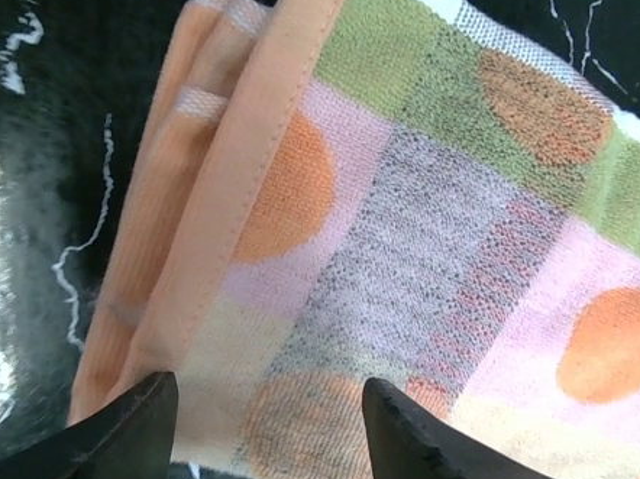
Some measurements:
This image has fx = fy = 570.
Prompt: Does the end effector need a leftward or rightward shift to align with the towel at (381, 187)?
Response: right

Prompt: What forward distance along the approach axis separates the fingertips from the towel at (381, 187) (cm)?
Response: 4.0

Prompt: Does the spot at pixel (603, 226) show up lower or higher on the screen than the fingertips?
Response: higher

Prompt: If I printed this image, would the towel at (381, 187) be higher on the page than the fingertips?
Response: yes

